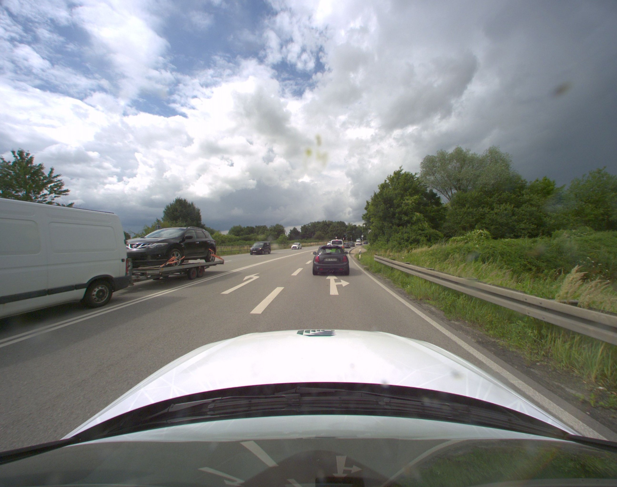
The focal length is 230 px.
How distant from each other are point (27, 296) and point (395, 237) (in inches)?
999

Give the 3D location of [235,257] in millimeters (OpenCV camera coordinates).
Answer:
(-8343, 1677, 24829)

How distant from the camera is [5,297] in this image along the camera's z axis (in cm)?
393

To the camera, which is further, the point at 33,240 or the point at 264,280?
the point at 264,280

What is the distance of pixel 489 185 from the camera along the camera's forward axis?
25418 millimetres

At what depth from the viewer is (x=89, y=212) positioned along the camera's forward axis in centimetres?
561

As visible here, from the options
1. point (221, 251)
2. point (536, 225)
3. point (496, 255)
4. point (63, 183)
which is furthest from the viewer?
point (536, 225)

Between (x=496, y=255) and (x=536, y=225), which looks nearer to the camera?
(x=496, y=255)

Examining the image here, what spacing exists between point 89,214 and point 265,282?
212 inches

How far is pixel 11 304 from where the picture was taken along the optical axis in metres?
4.04

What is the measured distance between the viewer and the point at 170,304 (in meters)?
5.82

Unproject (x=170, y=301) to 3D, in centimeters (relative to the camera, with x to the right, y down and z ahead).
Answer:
(-380, 157, 616)

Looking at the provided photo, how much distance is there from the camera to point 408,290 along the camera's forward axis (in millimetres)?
6753

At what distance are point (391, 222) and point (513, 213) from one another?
11500 mm

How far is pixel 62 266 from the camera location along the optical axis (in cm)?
486

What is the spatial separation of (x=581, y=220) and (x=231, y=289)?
3910 centimetres

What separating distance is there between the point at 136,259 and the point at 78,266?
1627mm

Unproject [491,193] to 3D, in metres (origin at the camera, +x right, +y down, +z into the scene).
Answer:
(20.92, -5.67, 27.04)

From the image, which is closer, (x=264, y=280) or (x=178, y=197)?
(x=264, y=280)

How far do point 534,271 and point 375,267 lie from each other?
32.3 feet

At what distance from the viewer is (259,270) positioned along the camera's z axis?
13.3 metres

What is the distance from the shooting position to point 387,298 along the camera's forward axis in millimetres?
6353

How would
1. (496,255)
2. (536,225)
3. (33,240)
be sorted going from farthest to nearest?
1. (536,225)
2. (496,255)
3. (33,240)
